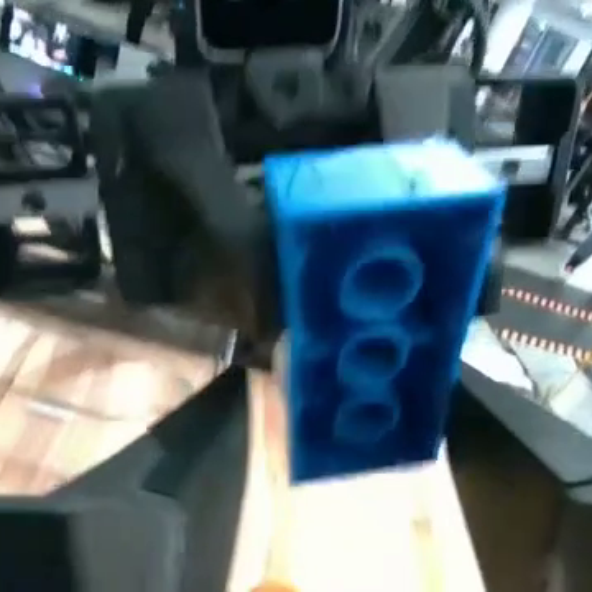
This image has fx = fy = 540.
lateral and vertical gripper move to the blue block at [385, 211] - 0.3 centimeters to the right, 4.2 centimeters up
